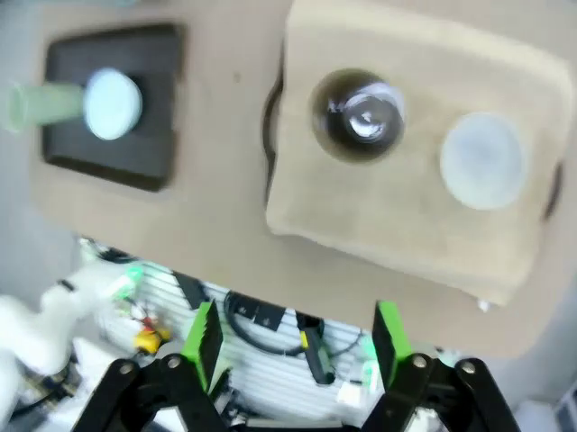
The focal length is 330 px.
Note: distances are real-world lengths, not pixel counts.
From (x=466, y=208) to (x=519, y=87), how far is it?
0.183 metres

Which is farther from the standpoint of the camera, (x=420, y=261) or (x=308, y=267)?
(x=308, y=267)

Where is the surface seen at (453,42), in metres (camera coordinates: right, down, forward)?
(0.204, -0.227, 0.331)

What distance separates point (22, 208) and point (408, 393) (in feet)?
9.529

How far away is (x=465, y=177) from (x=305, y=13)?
30.2 centimetres

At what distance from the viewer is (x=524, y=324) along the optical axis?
1.449 feet

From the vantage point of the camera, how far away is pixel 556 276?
1.315 ft

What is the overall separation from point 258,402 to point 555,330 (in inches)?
63.38

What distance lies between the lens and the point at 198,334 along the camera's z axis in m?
0.116

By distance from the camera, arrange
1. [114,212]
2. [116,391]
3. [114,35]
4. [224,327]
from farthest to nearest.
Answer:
[224,327], [114,212], [114,35], [116,391]

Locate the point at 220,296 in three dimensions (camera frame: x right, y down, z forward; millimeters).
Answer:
(-170, 177, 771)

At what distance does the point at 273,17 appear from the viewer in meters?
0.399

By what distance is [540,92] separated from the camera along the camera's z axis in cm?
31.3

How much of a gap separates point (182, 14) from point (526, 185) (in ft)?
1.883

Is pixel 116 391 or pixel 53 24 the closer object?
pixel 116 391

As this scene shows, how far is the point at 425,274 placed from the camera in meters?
0.453

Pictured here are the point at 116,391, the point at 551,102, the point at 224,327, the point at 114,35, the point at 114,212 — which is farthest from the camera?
the point at 224,327

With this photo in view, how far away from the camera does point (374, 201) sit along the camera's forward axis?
0.439m

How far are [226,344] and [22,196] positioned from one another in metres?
2.297

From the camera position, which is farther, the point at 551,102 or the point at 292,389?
the point at 292,389

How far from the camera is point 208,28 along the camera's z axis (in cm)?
42.7

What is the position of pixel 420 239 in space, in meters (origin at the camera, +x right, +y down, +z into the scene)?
(0.181, 0.023, 0.432)

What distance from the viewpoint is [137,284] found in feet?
2.724
